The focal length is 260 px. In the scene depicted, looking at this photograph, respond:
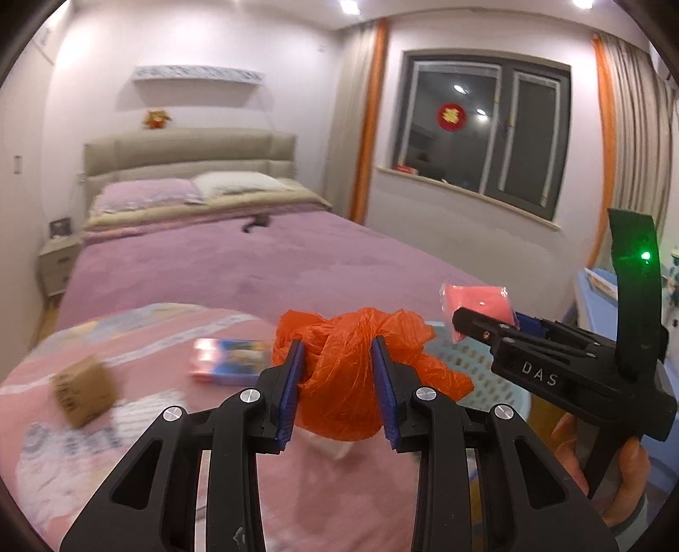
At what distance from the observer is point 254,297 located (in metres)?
0.767

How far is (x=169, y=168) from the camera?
1.480 metres

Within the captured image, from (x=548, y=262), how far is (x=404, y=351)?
183.2 cm

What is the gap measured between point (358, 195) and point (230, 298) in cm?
190.2

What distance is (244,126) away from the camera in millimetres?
1918

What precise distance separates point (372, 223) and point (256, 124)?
1.451 m

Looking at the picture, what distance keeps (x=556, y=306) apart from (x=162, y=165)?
9.745 feet

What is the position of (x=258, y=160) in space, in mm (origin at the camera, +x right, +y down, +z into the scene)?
(-707, -1041, 2009)

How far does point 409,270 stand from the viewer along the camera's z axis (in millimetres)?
1130

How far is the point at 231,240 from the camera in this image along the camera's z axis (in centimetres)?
115.0

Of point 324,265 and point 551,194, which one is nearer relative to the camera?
point 324,265

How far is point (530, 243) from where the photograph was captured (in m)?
1.417

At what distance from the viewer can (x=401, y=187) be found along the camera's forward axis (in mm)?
2105

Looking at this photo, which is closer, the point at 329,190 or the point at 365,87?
the point at 365,87

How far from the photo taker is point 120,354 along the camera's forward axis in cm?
23.7

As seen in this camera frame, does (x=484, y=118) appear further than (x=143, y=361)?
Yes

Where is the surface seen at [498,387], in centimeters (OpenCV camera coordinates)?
(28.8, 19.2, 38.4)

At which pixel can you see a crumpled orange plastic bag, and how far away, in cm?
(356,373), 11.1 cm
